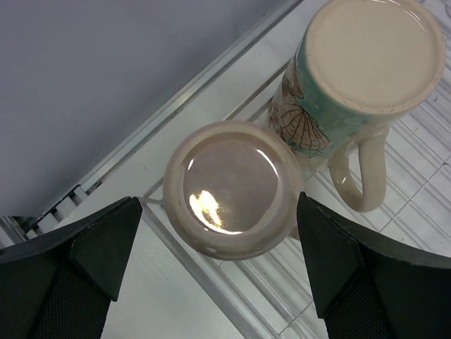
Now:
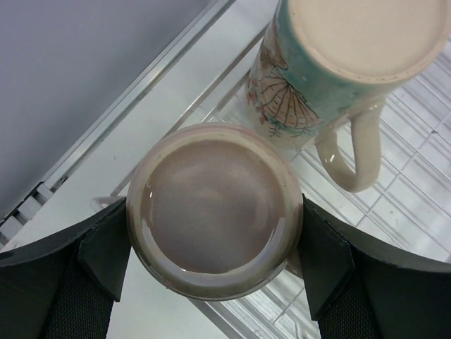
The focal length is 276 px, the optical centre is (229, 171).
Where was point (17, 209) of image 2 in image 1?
[55, 207]
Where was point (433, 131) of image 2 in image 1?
[444, 162]
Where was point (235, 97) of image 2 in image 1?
[258, 119]
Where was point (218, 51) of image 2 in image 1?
[244, 79]
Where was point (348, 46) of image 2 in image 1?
[354, 83]
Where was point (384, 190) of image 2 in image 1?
[394, 215]
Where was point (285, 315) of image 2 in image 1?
[291, 329]
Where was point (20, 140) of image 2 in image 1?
[67, 146]
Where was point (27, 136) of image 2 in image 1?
[74, 143]
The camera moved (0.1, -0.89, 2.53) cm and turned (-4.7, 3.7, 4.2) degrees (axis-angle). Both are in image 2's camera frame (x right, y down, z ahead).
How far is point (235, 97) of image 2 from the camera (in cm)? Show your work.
Match in image 1: (258, 119)
Lens distortion: small
With the camera's turn undone = (258, 119) rotated by (4.7, -3.7, -4.2) degrees = (236, 94)
Shift in y = 94 − 97 = -3 px, too small to triangulate
Estimated depth ≈ 30.3 cm
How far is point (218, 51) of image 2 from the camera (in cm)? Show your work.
Match in image 1: (244, 79)
Lens distortion: small
With the camera's turn undone = (244, 79) rotated by (4.7, -3.7, -4.2) degrees = (219, 53)
Shift in y = 53 − 51 = 2 px, too small to triangulate
Estimated depth ≈ 30.6 cm
